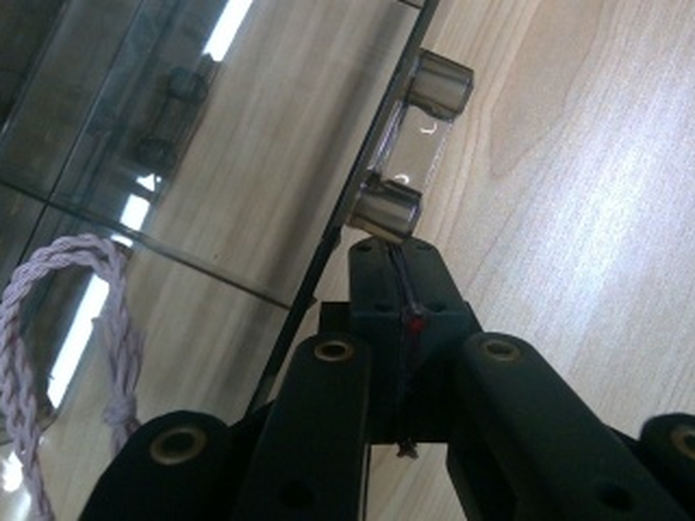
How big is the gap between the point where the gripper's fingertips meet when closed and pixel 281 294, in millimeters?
63

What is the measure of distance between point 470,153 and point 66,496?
0.190 m

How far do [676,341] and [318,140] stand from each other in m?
0.138

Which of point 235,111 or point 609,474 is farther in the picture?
point 235,111

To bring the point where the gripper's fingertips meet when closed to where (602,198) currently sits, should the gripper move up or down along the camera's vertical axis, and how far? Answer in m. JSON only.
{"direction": "up", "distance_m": 0.029}

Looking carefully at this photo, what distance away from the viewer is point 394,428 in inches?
3.31

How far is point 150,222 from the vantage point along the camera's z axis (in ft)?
0.575

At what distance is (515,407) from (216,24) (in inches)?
6.99

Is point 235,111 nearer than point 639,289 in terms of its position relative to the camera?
No

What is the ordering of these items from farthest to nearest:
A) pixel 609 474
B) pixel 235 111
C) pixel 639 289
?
pixel 235 111
pixel 639 289
pixel 609 474

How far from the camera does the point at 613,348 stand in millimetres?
154

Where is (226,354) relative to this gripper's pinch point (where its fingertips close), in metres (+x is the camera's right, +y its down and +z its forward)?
(-0.052, 0.026, 0.054)

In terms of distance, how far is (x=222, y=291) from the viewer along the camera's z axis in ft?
0.557

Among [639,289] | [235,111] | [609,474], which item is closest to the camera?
[609,474]

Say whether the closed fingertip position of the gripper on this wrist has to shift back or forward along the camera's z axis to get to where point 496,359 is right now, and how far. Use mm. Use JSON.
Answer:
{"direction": "back", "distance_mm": 40}

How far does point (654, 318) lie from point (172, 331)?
16.5cm

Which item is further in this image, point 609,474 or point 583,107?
point 583,107

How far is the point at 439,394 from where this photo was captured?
0.083 m

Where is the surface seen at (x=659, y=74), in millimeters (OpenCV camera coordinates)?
(107, -64, 161)

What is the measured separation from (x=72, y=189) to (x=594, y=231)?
190 mm

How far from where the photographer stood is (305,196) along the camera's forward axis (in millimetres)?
170

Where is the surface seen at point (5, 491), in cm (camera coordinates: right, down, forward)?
(-12.6, 8.5, 17.1)

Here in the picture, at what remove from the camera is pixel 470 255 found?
0.162 meters

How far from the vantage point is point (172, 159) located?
175mm

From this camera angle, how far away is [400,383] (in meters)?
0.083

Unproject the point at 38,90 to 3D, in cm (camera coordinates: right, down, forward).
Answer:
(-12.3, -6.8, 18.5)

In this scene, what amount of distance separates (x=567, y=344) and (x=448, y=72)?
0.115 meters
